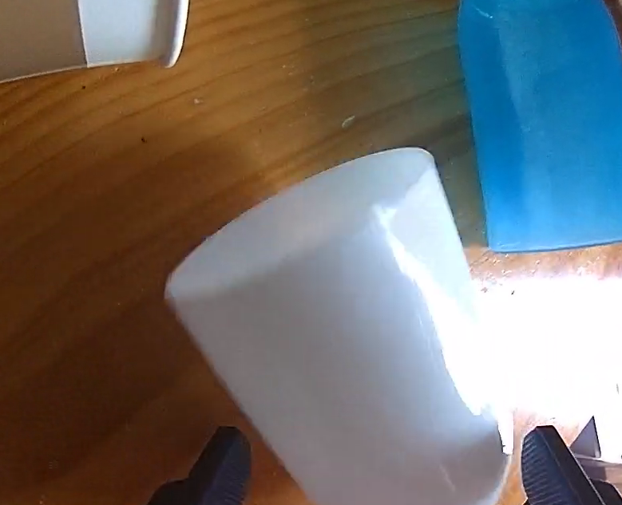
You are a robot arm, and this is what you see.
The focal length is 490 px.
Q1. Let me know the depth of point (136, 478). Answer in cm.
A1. About 11.6 cm from the camera.

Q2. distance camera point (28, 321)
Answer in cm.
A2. Somewhere near 10.7 cm.

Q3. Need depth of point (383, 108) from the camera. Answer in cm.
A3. The depth is 16.0 cm.

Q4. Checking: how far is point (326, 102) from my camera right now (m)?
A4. Close to 0.150 m.

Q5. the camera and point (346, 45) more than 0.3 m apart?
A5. No.

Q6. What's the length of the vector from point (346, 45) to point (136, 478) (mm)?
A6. The distance is about 146 mm.

